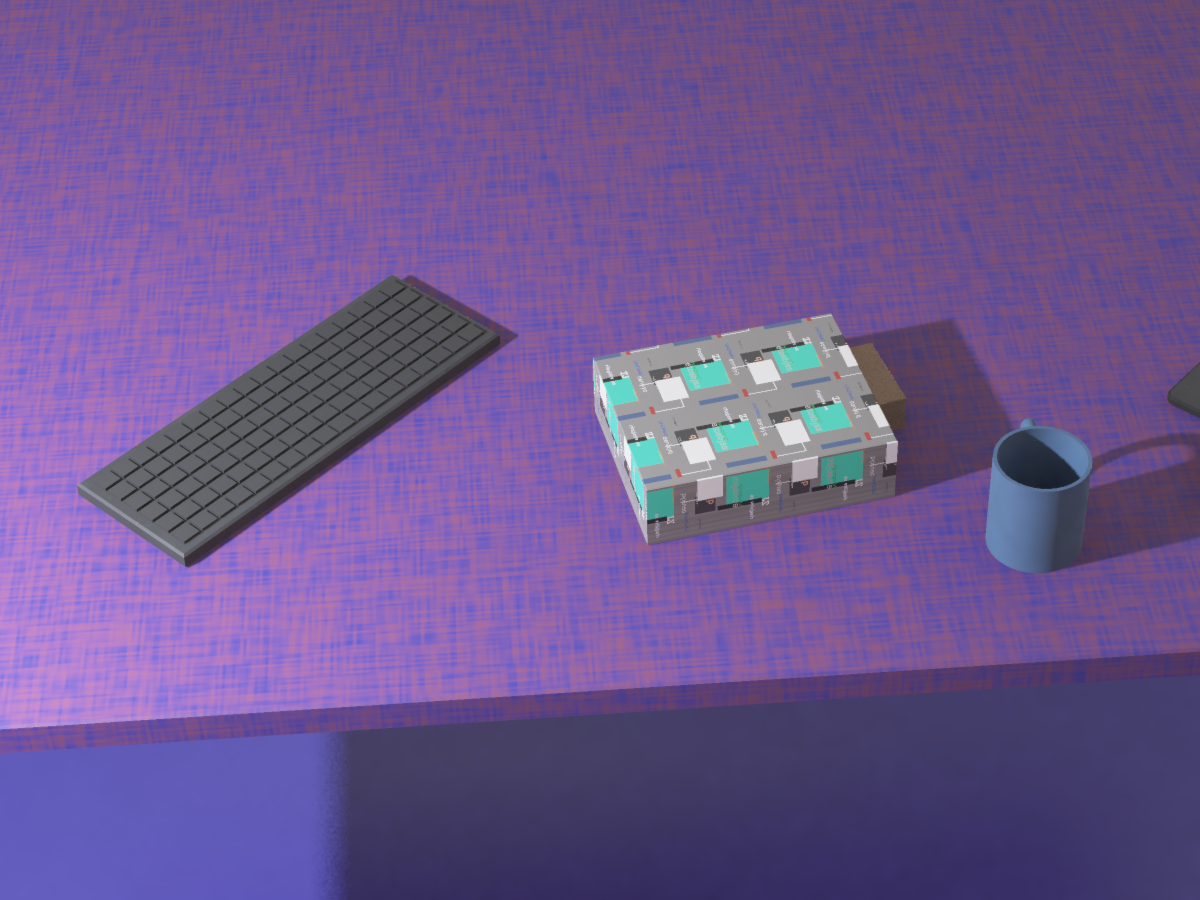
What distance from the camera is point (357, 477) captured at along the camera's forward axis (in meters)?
2.190

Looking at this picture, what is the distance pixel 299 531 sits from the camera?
2145 millimetres

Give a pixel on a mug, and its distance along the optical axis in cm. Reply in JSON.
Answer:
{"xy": [1038, 498], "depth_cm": 203.5}

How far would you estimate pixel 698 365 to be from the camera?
2.191 metres

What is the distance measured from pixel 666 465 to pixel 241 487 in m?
0.344

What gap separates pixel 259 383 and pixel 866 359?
0.506m

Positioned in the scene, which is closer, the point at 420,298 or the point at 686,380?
the point at 686,380

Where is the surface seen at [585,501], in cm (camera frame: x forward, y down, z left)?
(216.1, 4.1, 1.2)

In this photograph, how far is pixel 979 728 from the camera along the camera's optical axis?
9.750 feet

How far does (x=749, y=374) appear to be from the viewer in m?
2.181

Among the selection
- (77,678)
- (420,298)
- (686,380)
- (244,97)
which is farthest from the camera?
(244,97)

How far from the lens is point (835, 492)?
213.5 cm

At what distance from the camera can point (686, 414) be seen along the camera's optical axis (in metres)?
2.147

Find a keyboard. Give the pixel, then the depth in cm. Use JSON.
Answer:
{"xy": [286, 419], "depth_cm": 222.1}

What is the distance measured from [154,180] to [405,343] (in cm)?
36.4

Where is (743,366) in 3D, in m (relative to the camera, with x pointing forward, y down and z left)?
(2.189, -0.068, -0.116)

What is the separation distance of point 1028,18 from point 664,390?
0.726 metres

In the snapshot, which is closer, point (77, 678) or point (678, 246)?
point (77, 678)

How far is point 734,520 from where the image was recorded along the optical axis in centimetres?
212.7
